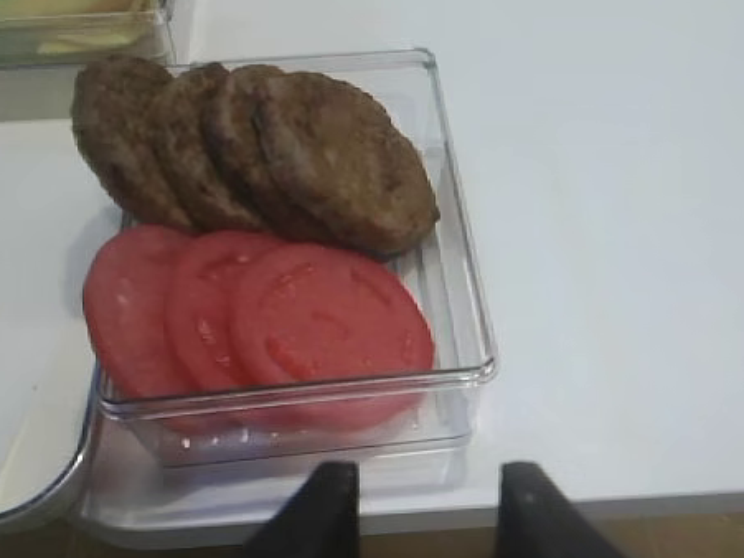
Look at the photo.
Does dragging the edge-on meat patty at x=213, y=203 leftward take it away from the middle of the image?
yes
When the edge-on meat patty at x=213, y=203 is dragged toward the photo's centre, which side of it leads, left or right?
right
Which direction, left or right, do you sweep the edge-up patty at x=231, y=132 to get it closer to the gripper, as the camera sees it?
right
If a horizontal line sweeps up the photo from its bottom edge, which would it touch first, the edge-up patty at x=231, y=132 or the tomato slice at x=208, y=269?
the tomato slice
